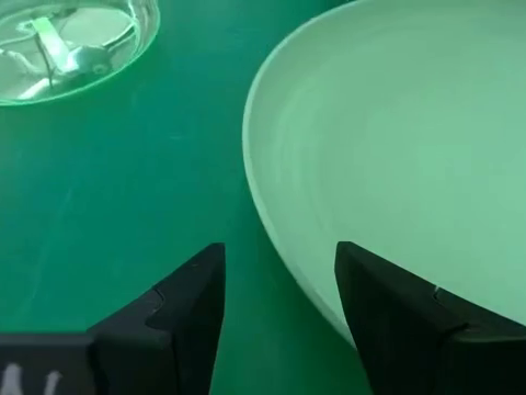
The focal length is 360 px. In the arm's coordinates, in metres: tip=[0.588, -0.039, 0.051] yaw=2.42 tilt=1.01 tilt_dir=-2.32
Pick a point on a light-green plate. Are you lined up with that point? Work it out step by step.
Light-green plate: at (420, 116)
Going straight down, the gripper lands at: (266, 316)
Offset right in the image ~ 0.092 m
Offset up in the image ~ 0.112 m
Image right, in the arm's axes = (cos(yaw), sin(yaw)) = (cos(2.42), sin(2.42)) = (-0.751, 0.661)
Image up, in the arm's axes = (-sin(yaw), cos(yaw)) = (-0.661, -0.751)
Move = offset right * image right + offset up * image up = 0.092 * (-0.751, 0.661) + 0.112 * (-0.661, -0.751) = (-0.143, -0.023) m
Goal = tip + move = (0.588, -0.039) + (-0.143, -0.023) = (0.445, -0.062) m
Length of the move = sqrt((-0.143)**2 + (-0.023)**2) = 0.145 m
Lined up (within 0.02 m)? 0.145 >= 0.02, so no
